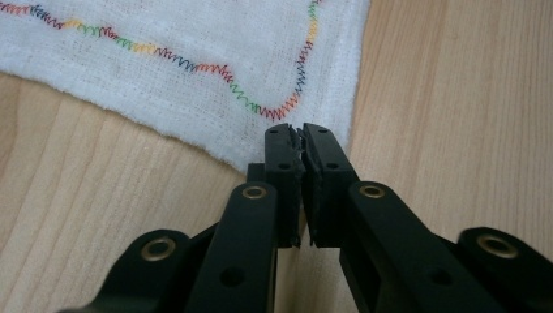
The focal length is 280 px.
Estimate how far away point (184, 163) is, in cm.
11.1
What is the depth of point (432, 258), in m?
0.05
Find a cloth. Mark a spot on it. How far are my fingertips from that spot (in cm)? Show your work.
Where the fingertips would meet: at (302, 172), depth ≈ 11.2 cm
Cloth: at (214, 69), depth ≈ 12.5 cm
Ahead = object depth − fingertip depth = 12.5 − 11.2 = 1.3 cm
Right of the fingertips ≈ -3.8 cm
Down from the fingertips ≈ -4.5 cm
Distance = √(ahead² + right² + down²) = √(1.3² + (-3.8)² + (-4.5)²) = 6.0 cm
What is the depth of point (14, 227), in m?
0.10
